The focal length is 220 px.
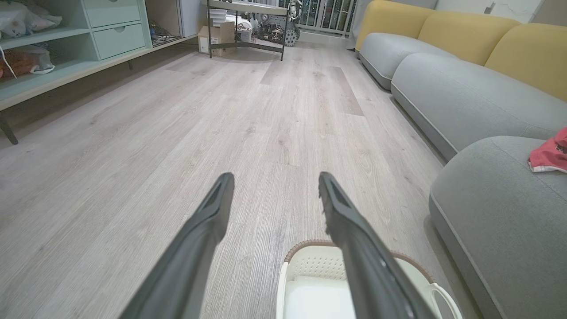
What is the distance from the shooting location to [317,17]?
3443mm

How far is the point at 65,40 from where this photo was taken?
1.052 metres

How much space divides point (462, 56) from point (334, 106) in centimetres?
126.1

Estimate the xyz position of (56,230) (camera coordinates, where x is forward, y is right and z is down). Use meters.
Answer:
(0.558, -0.614, 0.214)

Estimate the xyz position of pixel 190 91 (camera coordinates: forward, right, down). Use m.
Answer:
(1.373, -0.579, -0.387)

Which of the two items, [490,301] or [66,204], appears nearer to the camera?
[490,301]

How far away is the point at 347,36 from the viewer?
345.7 centimetres

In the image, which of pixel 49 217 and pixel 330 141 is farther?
pixel 330 141

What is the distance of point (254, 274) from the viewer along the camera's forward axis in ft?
1.739

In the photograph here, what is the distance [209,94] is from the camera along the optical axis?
1.360 m

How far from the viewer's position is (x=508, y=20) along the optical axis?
1.434m

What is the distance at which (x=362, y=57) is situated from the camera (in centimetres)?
247.9

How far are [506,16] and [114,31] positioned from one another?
2.901 metres

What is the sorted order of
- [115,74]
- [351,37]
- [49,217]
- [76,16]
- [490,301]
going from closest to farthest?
[490,301]
[49,217]
[76,16]
[115,74]
[351,37]

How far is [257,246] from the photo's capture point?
0.588 meters

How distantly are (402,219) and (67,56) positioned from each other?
178.0 centimetres

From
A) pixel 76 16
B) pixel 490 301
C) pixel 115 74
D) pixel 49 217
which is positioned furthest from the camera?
pixel 115 74

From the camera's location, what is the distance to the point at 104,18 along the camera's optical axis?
1.069 metres

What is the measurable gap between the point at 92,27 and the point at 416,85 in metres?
1.801

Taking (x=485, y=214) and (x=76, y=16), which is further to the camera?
(x=76, y=16)

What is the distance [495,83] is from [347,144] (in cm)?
73.6

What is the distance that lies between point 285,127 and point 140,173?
0.673 meters

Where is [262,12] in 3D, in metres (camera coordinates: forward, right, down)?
(1.885, -0.169, -1.235)
